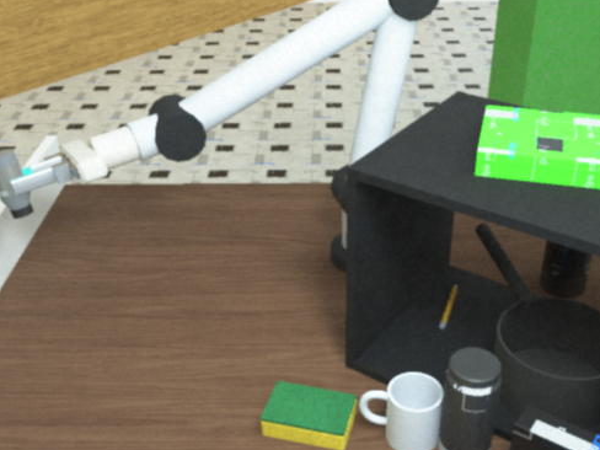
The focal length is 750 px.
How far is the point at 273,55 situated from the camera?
3.666 ft

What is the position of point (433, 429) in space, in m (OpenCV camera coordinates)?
(0.170, 0.260, 0.942)

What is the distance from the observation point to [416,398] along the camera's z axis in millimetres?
995

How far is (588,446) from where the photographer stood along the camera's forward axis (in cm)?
83.8

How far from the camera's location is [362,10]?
3.585 feet

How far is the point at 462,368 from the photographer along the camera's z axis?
0.875m

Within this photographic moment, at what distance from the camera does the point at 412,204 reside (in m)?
1.094

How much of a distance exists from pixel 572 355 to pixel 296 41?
61.5 centimetres

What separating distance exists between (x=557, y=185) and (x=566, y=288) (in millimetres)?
392

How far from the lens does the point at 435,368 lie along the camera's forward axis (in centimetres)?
107.5

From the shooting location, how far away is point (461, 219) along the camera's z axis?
1.452 meters

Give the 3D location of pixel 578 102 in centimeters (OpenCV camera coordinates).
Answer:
(90.3, -39.7, 240.4)

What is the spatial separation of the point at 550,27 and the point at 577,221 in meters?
1.657

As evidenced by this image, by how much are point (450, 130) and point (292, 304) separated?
40.3 cm

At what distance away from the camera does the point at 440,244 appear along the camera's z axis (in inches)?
48.59

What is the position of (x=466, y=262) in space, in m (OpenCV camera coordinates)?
(0.297, 0.067, 1.325)
